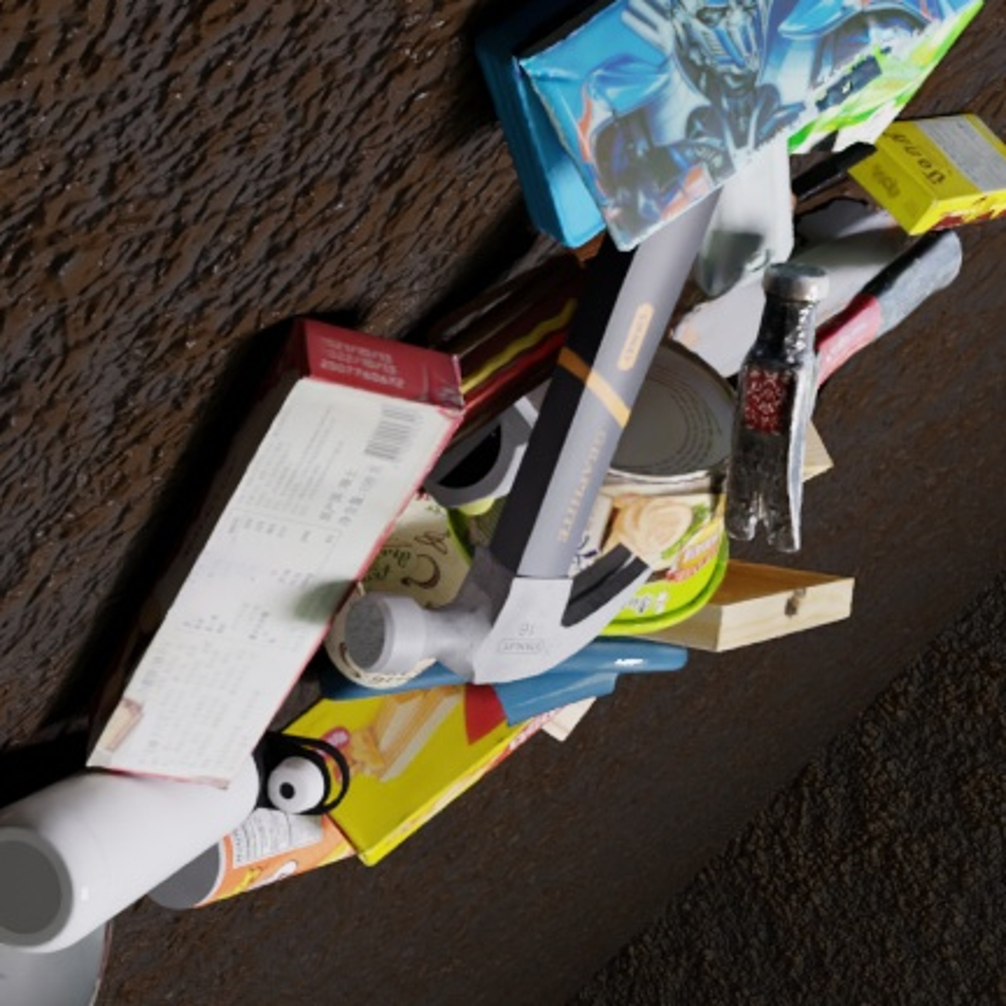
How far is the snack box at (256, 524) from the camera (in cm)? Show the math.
Opposite edges: (395, 339), (163, 776)
Real span across the view ~ 21.7 cm
Span in pixels = sqrt((395 - 163)**2 + (776 - 339)**2) = 495 px
Focal length ~ 2140 px
Depth = focal length * real span / span in pixels = 2140 * 21.7 / 495 = 93.8 cm
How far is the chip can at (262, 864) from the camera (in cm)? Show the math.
Opposite edges: (149, 896), (338, 831)
Real span across the view ~ 12.2 cm
Span in pixels = sqrt((338 - 149)**2 + (896 - 831)**2) = 200 px
Depth = focal length * real span / span in pixels = 2140 * 12.2 / 200 = 130.5 cm
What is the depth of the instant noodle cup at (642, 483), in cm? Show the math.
Opposite edges: (469, 546), (705, 361)
Real span across the view ~ 14.8 cm
Span in pixels = sqrt((705 - 469)**2 + (546 - 361)**2) = 300 px
Depth = focal length * real span / span in pixels = 2140 * 14.8 / 300 = 105.6 cm
